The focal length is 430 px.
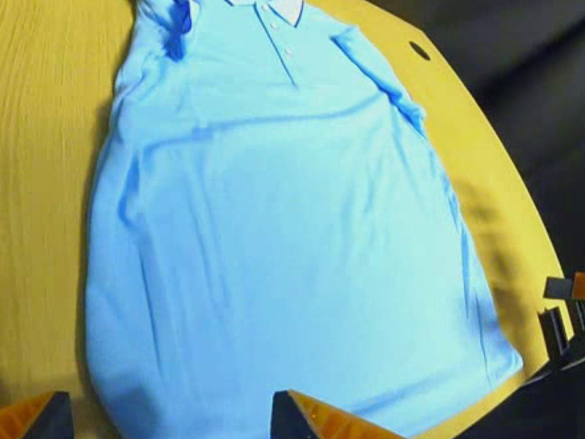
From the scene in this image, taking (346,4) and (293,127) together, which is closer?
(293,127)

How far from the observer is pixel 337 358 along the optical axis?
257mm

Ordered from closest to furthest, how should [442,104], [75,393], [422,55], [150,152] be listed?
[75,393] < [150,152] < [442,104] < [422,55]

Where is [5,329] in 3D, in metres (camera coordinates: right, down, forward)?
(-0.121, 0.057, 0.148)

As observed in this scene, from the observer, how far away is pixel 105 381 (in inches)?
6.47

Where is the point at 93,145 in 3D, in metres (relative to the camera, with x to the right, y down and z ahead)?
(-0.115, -0.050, 0.225)

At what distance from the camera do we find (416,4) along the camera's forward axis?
2.547ft

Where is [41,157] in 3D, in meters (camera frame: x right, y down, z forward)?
(-0.135, -0.039, 0.200)

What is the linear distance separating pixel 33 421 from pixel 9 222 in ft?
0.387

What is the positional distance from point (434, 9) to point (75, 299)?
3.074ft

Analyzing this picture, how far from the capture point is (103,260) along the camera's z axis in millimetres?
190

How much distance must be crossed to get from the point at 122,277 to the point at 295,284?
0.111 metres

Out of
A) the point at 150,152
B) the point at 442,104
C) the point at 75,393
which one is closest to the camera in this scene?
the point at 75,393

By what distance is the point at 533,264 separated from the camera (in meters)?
0.592

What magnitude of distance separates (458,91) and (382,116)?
0.424 meters

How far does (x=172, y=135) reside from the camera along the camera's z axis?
25.9 centimetres

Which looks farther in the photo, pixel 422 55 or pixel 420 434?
pixel 422 55

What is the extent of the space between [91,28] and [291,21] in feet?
0.895

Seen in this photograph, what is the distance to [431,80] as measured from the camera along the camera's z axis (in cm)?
69.5

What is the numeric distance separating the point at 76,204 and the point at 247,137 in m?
0.143

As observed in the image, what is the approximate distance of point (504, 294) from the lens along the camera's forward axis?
1.533 ft

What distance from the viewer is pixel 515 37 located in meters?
0.836

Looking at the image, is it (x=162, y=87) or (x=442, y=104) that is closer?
(x=162, y=87)
